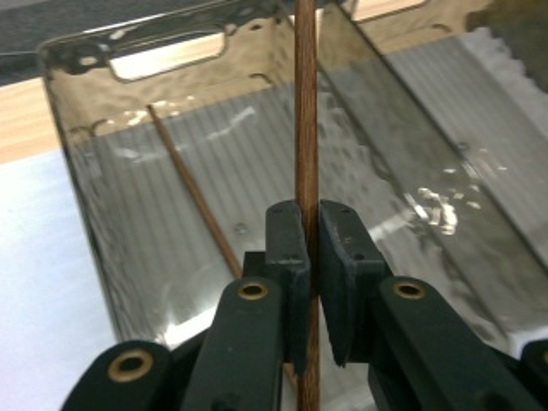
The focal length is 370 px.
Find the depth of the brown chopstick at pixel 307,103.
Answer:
approx. 89 millimetres
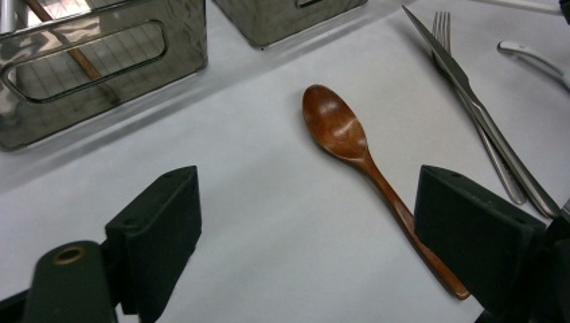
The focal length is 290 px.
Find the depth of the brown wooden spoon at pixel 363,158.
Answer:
approx. 217 millimetres
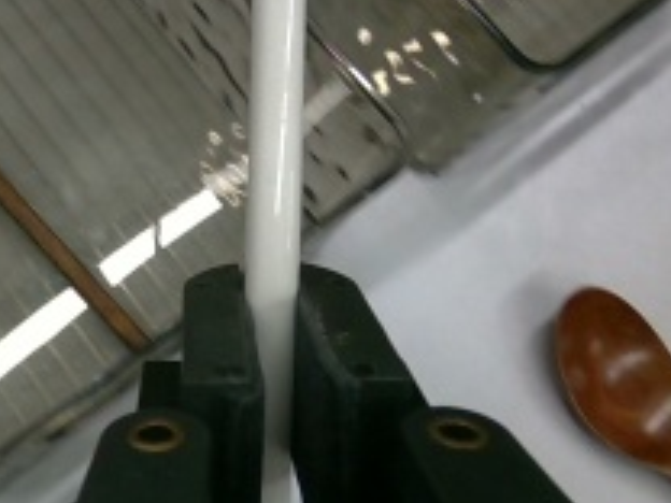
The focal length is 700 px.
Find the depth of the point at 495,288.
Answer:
approx. 267 millimetres
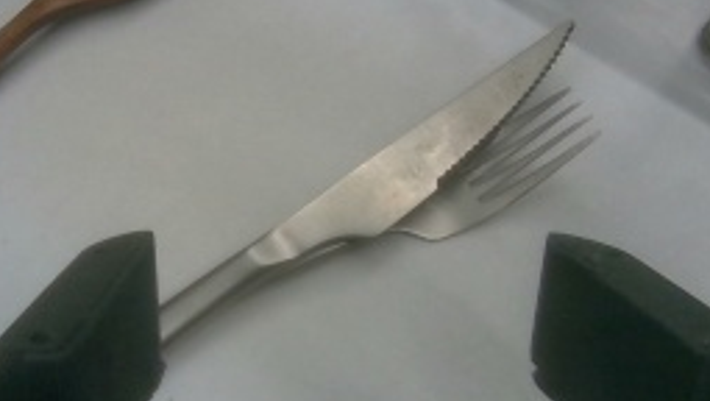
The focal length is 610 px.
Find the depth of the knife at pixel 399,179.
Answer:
approx. 188 millimetres
